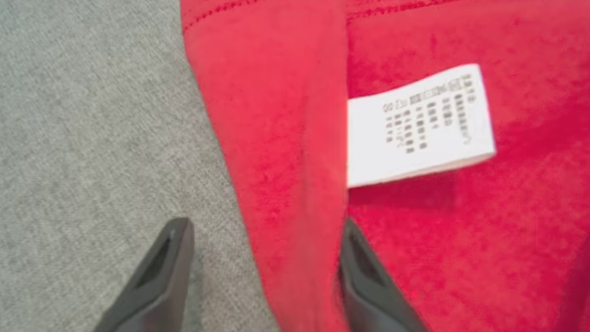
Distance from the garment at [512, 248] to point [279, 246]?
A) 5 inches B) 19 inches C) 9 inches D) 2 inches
D
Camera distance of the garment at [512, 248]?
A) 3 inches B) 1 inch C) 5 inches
C
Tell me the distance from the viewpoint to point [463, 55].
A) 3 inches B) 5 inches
B
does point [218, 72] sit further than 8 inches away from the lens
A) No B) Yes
A
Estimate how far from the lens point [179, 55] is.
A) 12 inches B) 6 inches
B
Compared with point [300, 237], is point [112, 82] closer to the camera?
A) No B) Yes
A
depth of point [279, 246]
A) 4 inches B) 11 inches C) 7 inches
A
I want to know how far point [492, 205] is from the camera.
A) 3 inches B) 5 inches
B
